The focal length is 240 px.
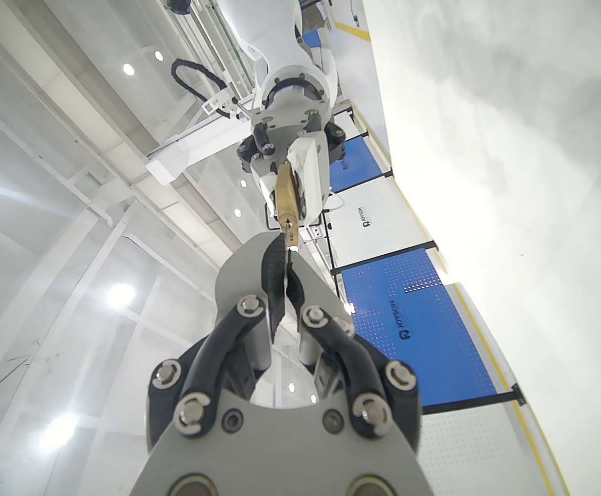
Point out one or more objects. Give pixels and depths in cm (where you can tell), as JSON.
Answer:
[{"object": "lock", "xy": [285, 197], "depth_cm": 15.4}, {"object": "keyhole", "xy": [287, 222]}]

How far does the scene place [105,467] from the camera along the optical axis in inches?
76.06

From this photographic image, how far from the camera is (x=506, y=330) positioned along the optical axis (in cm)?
33.9

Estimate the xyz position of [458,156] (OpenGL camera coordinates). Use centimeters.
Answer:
(22.0, 12.7, -33.6)

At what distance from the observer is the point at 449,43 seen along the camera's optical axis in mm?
265

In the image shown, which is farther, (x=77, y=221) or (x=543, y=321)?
(x=77, y=221)

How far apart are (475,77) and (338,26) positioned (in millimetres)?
4561

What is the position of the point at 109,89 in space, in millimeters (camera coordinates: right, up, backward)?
(-2621, 2181, -3018)

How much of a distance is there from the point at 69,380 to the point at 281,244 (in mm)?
2976

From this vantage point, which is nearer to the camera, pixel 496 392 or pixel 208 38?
pixel 496 392

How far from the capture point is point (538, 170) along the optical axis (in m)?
0.20

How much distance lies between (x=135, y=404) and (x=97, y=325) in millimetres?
960

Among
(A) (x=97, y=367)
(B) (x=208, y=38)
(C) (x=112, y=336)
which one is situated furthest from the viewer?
(B) (x=208, y=38)

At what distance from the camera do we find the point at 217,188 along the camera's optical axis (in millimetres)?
4406

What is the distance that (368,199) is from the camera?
3.24 metres

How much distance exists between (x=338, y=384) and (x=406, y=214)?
3.09 metres

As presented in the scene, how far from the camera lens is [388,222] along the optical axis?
2.88 meters

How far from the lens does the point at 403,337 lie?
2.04 m
